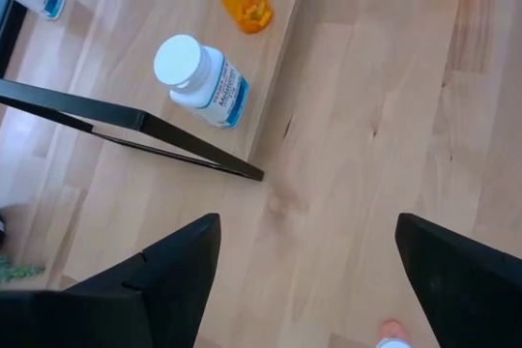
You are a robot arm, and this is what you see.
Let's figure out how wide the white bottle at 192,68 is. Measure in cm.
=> 5.1
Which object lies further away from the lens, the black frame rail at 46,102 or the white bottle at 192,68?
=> white bottle
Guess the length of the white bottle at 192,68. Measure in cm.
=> 8.7
